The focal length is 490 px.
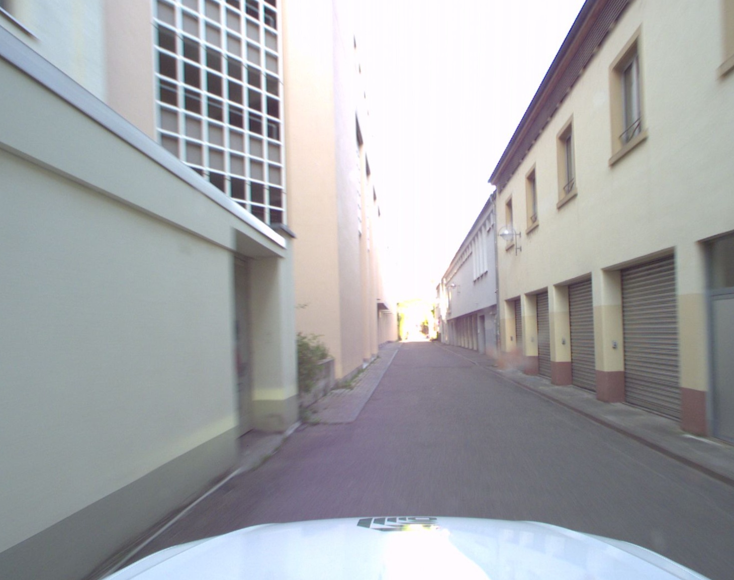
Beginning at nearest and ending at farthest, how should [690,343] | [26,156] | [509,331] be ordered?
[26,156], [690,343], [509,331]

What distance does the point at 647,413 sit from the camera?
8464mm

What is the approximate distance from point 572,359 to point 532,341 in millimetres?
3543

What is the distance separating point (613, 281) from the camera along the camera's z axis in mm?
10303

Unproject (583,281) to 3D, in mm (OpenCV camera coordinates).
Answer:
(5718, -193, 12572)

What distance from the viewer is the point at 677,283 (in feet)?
24.1

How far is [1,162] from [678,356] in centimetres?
831

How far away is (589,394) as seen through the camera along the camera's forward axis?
1117 centimetres

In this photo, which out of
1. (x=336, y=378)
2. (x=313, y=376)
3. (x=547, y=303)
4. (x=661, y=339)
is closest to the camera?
(x=661, y=339)

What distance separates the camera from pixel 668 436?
22.2 ft

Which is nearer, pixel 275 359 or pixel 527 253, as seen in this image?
pixel 275 359

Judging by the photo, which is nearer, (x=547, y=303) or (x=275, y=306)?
(x=275, y=306)

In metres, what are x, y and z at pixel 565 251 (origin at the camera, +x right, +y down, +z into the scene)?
(5.20, -0.97, 12.57)

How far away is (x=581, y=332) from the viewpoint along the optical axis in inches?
500

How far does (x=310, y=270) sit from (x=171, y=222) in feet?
30.3

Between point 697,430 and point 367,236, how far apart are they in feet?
69.7

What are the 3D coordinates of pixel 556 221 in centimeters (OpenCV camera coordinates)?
(524, -183, 1338)

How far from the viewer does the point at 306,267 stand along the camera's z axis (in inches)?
532

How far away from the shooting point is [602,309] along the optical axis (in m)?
10.3

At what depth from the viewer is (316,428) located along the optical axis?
7543mm

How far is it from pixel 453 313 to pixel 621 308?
113 feet

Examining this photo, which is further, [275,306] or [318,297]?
[318,297]

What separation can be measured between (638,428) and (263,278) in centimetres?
634
